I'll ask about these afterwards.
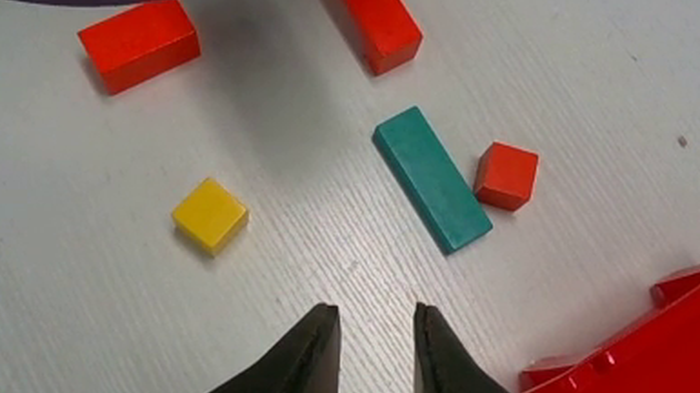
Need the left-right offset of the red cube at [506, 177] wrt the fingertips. right 5.5 cm
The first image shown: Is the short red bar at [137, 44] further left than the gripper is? yes
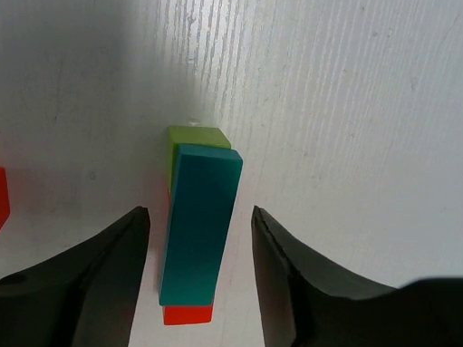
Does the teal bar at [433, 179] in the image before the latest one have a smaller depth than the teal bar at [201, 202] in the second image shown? no
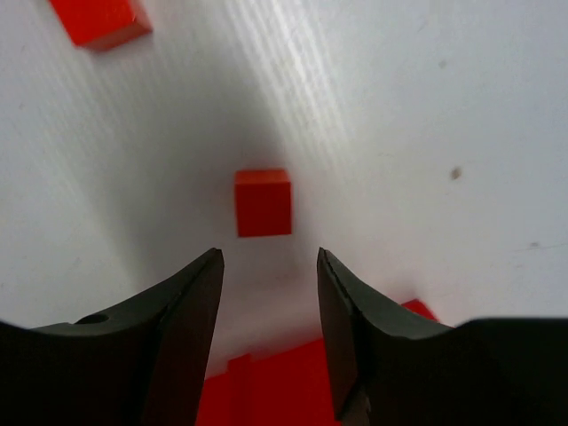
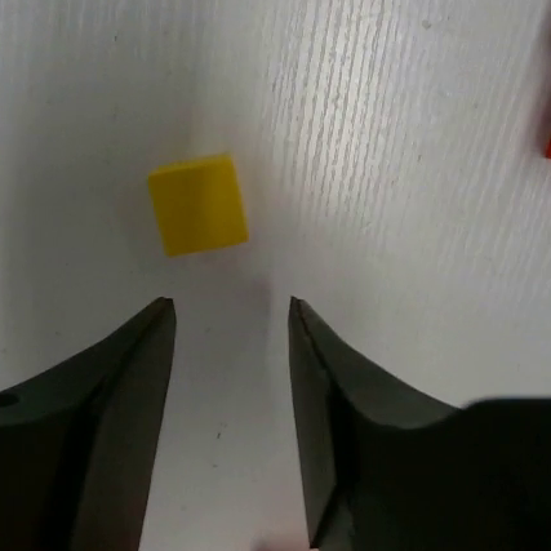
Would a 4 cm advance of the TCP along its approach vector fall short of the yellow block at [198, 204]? no
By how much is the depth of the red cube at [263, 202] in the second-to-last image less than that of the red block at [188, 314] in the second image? 3.2 cm
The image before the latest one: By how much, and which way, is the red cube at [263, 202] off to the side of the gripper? left 0.3 cm
